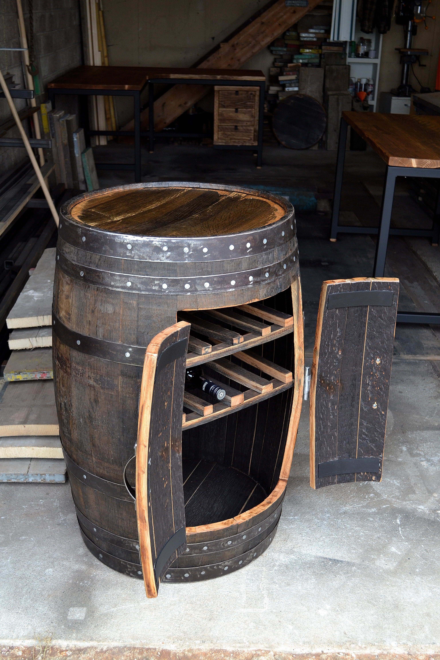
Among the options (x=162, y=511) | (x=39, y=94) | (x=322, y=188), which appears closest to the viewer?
(x=162, y=511)

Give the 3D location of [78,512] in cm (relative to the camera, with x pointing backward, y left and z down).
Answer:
(-206, 47, 60)

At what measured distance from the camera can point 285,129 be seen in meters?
8.22

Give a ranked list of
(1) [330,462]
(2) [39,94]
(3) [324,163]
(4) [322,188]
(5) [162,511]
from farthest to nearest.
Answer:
1. (3) [324,163]
2. (4) [322,188]
3. (2) [39,94]
4. (1) [330,462]
5. (5) [162,511]

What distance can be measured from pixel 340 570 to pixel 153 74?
6.02m

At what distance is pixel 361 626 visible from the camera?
183 centimetres

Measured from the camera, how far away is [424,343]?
3.55 metres

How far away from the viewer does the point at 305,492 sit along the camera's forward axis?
2418 mm

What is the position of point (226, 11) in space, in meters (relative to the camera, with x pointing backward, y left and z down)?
(-8.38, -0.08, -4.27)

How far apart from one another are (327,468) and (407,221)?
3.86 meters

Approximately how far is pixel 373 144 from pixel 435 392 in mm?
1348

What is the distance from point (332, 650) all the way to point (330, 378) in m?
0.79

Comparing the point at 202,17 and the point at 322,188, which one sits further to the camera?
the point at 202,17

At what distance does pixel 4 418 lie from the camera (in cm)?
242

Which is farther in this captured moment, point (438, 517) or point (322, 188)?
point (322, 188)

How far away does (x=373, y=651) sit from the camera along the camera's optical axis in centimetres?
176

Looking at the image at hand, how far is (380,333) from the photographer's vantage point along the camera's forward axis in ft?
6.57

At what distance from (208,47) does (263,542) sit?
7.91 metres

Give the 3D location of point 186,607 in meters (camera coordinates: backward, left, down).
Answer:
(-1.88, 0.10, 0.84)

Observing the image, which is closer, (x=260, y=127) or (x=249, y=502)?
(x=249, y=502)

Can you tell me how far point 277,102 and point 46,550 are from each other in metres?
7.68

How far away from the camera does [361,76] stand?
887cm

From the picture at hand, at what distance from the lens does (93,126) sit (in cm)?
791
